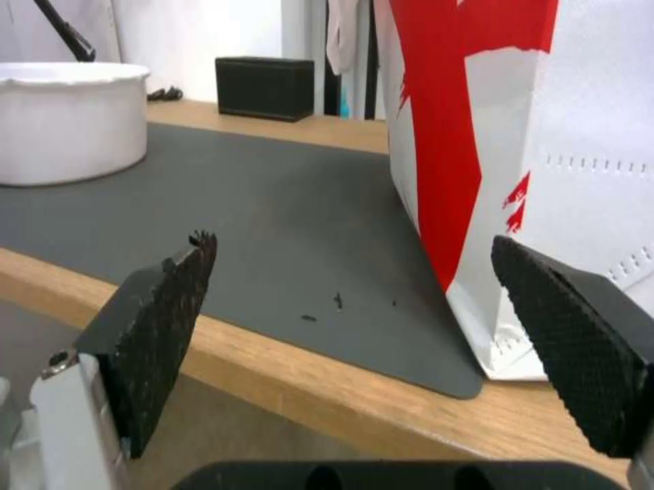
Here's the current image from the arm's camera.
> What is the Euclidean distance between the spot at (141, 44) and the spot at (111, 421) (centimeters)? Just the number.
111.5
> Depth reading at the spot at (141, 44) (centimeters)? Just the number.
95.1
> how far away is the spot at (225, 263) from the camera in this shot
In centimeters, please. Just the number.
29.9
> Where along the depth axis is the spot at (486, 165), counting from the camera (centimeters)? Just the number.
16.8
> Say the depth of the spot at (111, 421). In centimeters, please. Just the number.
7.2
